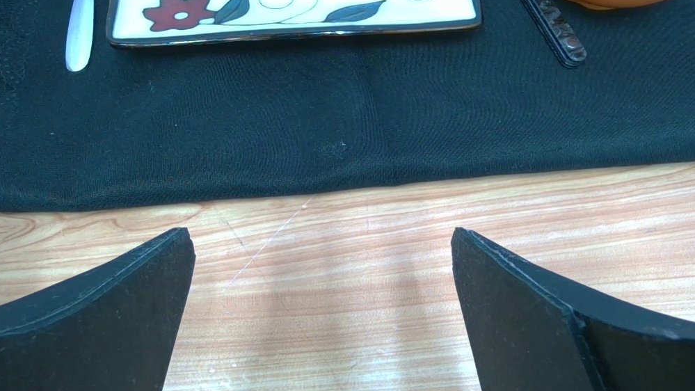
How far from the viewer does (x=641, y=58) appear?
26.1 centimetres

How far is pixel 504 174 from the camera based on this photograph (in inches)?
9.40

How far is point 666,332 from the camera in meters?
0.067

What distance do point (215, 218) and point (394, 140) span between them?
0.325 ft

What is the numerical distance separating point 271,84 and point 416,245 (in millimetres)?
115

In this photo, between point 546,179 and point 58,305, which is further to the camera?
point 546,179

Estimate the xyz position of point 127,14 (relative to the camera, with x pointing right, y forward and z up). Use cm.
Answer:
(-12.6, 24.7, 10.4)

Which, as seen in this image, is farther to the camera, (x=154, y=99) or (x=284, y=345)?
(x=154, y=99)

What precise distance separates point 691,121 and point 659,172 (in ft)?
0.100

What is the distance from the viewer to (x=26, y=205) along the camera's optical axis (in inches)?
8.21

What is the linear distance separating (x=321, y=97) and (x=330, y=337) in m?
0.123

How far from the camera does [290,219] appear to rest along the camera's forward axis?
224 millimetres

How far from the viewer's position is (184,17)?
0.255m

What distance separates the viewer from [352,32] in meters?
0.244

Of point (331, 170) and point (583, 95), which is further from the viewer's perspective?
point (583, 95)

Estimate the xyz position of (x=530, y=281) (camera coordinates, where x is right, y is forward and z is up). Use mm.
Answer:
(39, 99, -19)

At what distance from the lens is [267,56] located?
0.251 m

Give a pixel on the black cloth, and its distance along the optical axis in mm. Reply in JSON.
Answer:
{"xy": [333, 139], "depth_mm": 229}
